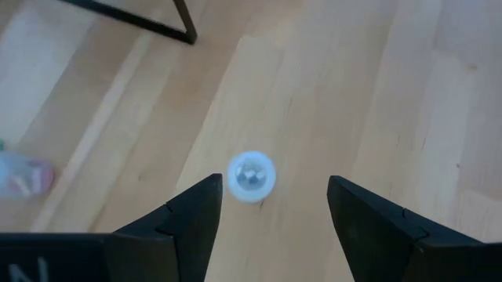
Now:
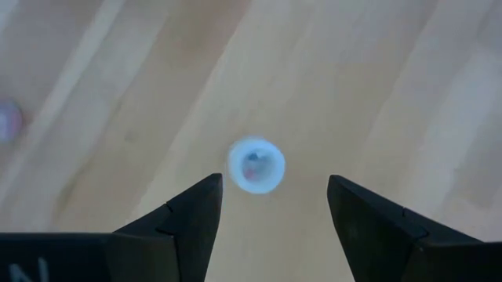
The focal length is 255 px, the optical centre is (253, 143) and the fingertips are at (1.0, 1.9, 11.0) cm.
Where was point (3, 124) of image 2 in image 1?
[38, 180]
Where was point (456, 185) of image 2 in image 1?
[461, 181]
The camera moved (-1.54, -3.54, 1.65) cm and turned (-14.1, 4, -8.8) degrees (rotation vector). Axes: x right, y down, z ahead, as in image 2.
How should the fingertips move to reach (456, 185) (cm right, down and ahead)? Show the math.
Match in image 1: (461, 181)
Lens distortion: small
With the camera's turn undone = (461, 181) rotated by (14.1, -4, 8.8) degrees = (426, 146)
Parallax in y = 146 - 185 = -39 px
Pixels from centre = 146 - 143 = 3 px
Depth = (focal length × move down - pixels from centre × move ahead) / parallax = (255 × (-3.54) - 3 × 1.65) / (-39) = (-902.7 - 4.95) / (-39) = -907.65 / (-39) = 23.3 cm
Right of the camera ≈ 18.8 cm
Down from the camera ≈ 3.9 cm
Offset = (right, down, depth) - fingertips = (18.8, 3.9, 23.3) - (1.0, 1.9, 11.0) = (17.8, 2.0, 12.3) cm
Between the fingers? no
